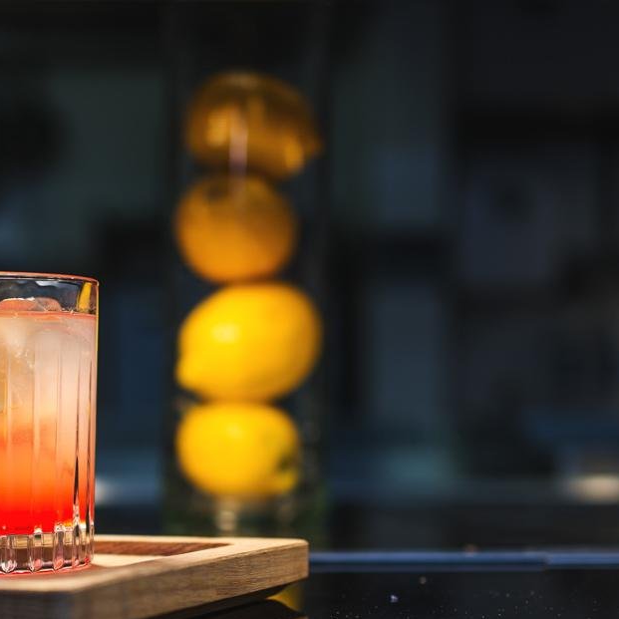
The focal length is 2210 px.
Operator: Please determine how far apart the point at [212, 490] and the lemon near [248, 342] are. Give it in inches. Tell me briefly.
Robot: Roughly 3.0 in in a straight line.
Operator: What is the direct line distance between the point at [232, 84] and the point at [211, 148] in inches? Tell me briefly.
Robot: Roughly 1.4 in.
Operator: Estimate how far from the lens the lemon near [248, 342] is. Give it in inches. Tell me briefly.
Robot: Estimated at 42.8 in.
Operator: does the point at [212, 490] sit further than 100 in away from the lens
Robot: nope
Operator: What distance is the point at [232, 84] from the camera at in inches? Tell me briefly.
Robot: About 44.8 in from the camera.
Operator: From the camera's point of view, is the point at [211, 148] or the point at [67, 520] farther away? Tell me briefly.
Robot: The point at [211, 148] lies farther out.
